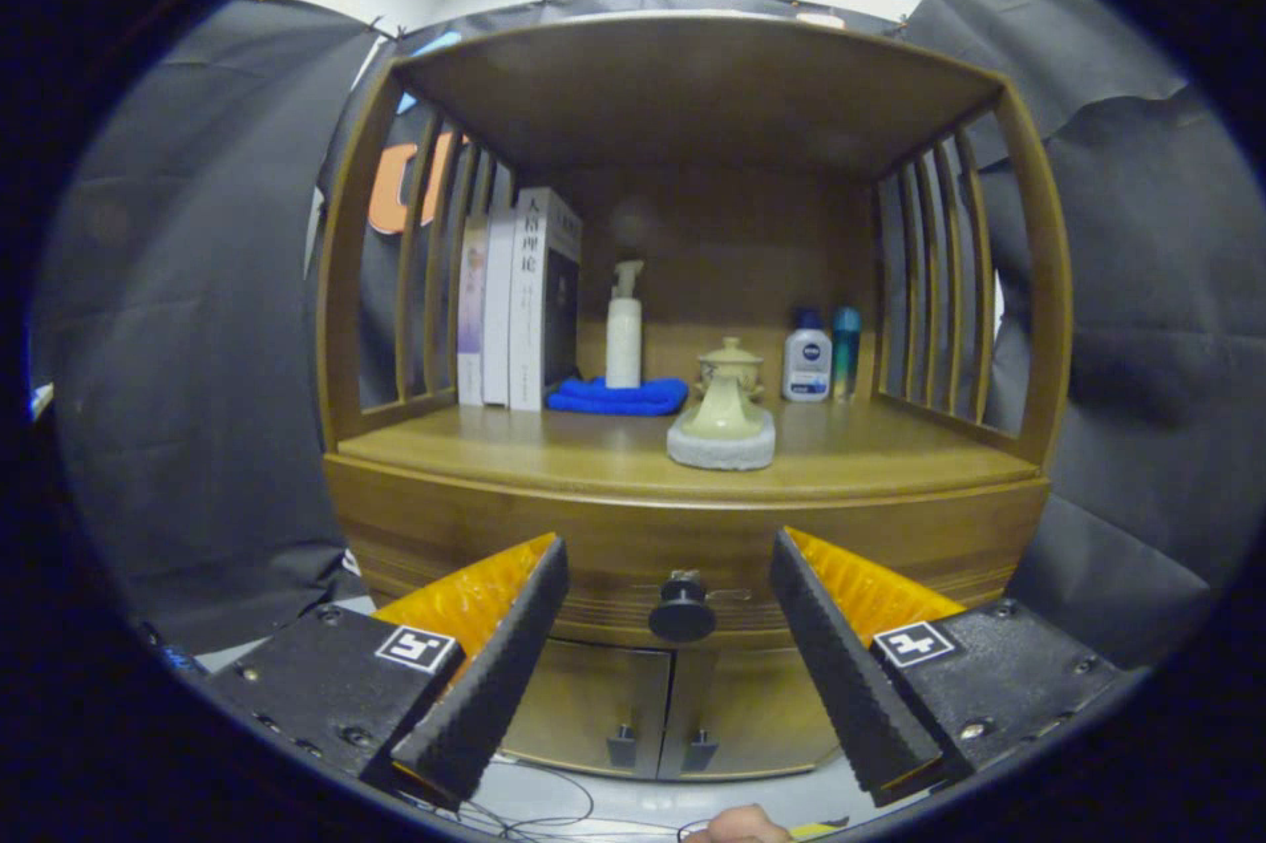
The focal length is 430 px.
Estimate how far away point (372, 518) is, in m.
0.235
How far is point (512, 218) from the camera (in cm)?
40.5
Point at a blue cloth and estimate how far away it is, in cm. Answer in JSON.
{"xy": [583, 396], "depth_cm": 43.7}
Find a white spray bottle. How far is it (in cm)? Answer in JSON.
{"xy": [625, 307], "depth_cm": 52.4}
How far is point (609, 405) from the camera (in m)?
0.429
